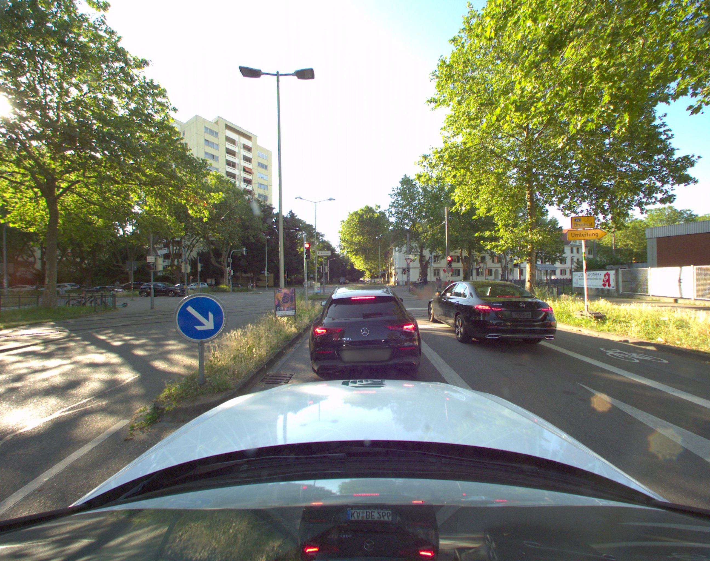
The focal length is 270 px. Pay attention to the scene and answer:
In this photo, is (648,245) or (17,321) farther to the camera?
(648,245)

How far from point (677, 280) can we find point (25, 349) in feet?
82.7

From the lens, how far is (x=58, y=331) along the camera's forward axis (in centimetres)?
913

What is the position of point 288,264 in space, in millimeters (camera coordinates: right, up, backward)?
(-15678, 3105, -58399)

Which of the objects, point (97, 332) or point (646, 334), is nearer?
point (646, 334)

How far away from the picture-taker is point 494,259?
6086 cm

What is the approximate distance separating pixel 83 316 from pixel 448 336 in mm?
17169

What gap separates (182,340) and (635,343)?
11.3 m

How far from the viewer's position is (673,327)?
6915 millimetres

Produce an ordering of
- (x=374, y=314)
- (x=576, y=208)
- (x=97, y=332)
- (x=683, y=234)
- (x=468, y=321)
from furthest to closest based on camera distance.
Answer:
(x=683, y=234) > (x=576, y=208) > (x=97, y=332) > (x=468, y=321) > (x=374, y=314)

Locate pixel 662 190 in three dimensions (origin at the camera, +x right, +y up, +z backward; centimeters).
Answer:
(1402, 407, -1233)

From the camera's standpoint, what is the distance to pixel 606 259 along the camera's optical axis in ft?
82.4

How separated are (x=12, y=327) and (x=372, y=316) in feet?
48.3

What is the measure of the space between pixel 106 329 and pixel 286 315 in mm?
6849

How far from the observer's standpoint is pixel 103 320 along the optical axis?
11.9m

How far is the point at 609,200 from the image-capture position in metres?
14.2

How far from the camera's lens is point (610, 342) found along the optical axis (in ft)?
20.5

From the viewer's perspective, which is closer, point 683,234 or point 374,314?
point 374,314

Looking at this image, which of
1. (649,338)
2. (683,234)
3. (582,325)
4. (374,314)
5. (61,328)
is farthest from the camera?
(683,234)

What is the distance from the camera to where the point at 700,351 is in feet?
16.8

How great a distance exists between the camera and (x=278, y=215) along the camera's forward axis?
844 centimetres

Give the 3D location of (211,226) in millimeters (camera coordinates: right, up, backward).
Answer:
(-24031, 8425, -43105)

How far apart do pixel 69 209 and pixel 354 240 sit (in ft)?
158
